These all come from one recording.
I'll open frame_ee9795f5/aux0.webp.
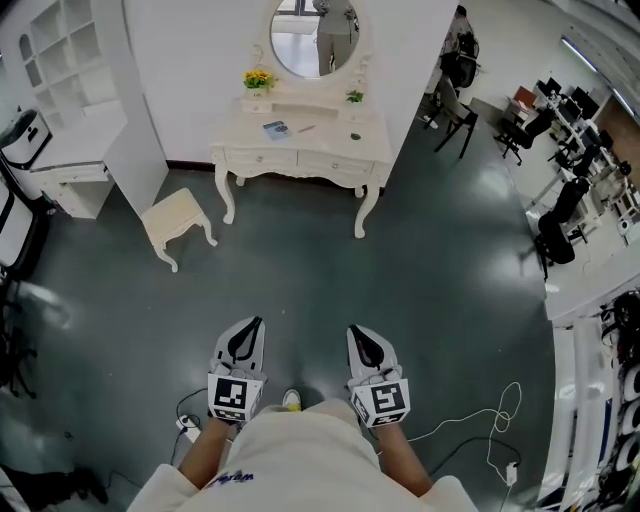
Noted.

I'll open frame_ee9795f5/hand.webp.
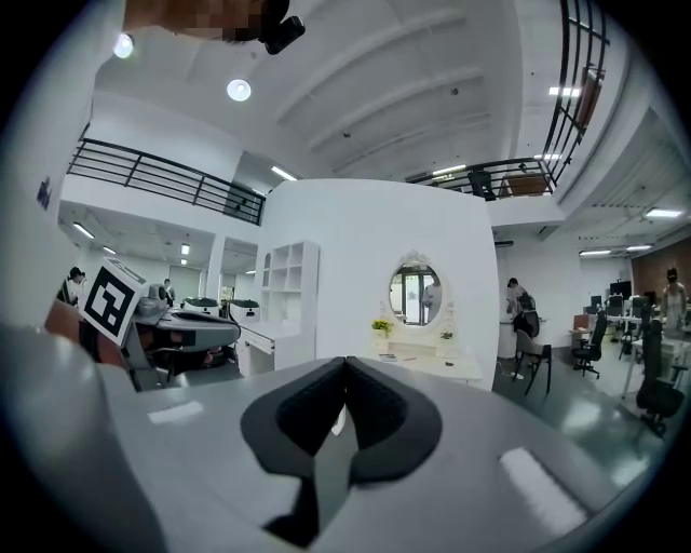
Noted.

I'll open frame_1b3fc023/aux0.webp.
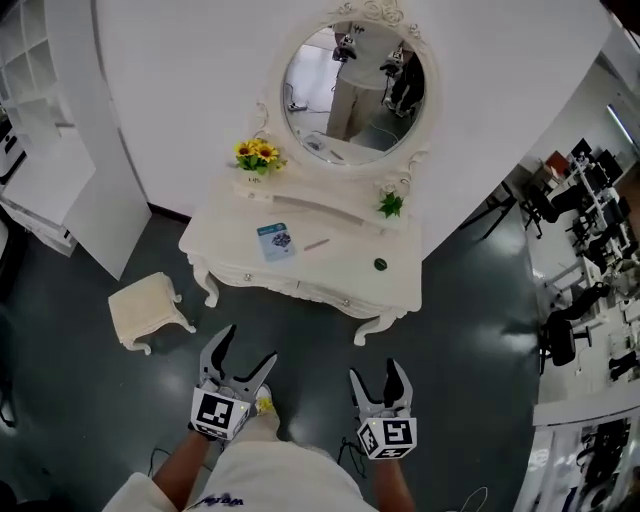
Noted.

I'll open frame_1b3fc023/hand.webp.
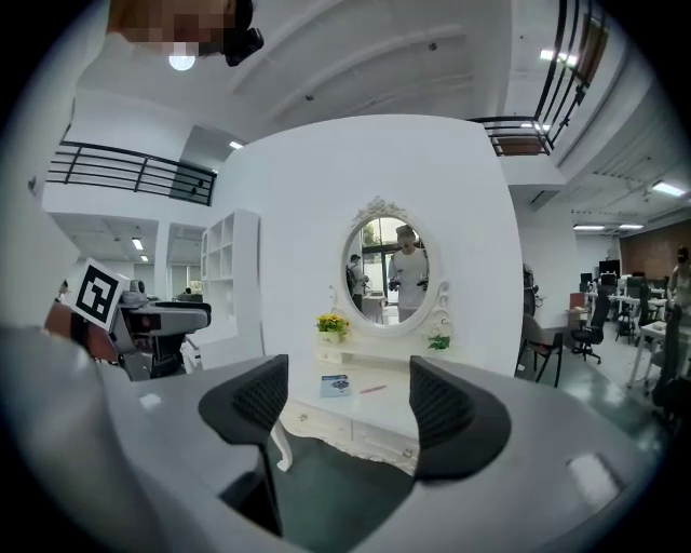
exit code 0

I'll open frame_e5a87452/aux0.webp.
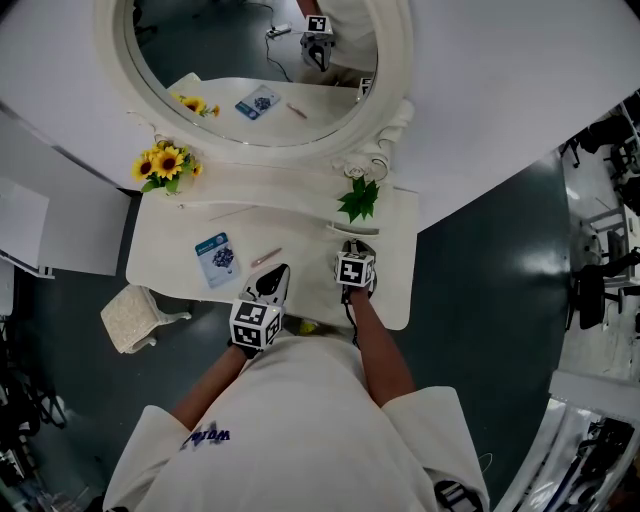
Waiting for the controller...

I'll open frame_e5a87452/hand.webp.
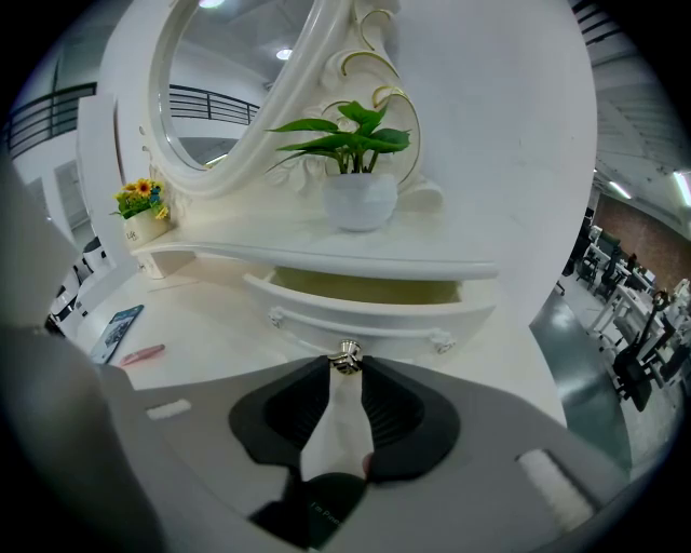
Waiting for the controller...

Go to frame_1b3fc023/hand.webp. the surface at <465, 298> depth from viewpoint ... 2.1 feet.
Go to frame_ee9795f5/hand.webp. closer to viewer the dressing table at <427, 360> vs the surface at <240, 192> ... The dressing table at <427, 360>.
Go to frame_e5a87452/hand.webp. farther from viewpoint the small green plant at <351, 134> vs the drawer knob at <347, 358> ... The drawer knob.
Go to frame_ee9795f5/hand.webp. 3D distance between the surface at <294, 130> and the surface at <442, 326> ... 18.4 feet.
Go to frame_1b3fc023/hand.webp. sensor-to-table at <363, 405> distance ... 1.5 feet.
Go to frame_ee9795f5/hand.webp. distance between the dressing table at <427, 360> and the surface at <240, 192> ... 16.4 feet.
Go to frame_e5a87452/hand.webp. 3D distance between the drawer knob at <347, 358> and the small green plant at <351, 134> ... 0.4 feet.
